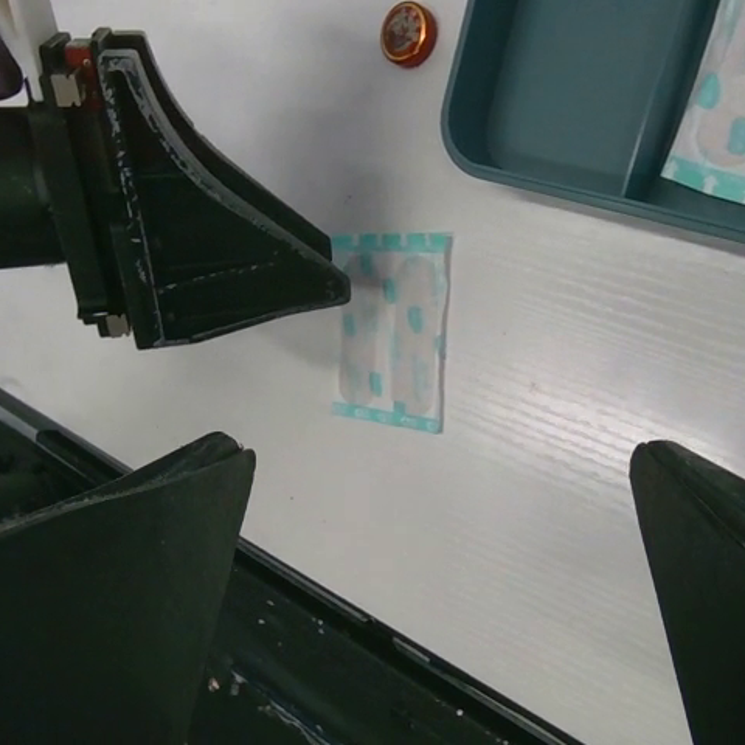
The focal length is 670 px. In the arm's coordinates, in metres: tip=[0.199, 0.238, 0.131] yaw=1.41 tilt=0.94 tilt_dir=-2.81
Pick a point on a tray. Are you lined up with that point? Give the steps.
Tray: at (573, 70)
Spot straight below the gripper: (623, 397)
Error right in the picture: about -0.022 m
Error up in the picture: about 0.123 m
Picture right, in the arm's axes = (cos(yaw), sin(yaw)) = (cos(1.41), sin(1.41)) = (0.160, 0.987)
Picture up, in the arm's axes = (-sin(yaw), cos(yaw)) = (-0.987, 0.160)
Move = error right * picture right + error up * picture up = -0.022 * (0.160, 0.987) + 0.123 * (-0.987, 0.160) = (-0.125, -0.002) m
Target = tip + move = (0.199, 0.238) + (-0.125, -0.002) = (0.074, 0.236) m
Distance to move = sqrt((-0.125)^2 + (-0.002)^2) = 0.125 m
Lined up (within 0.02 m)? 0.125 >= 0.02, so no
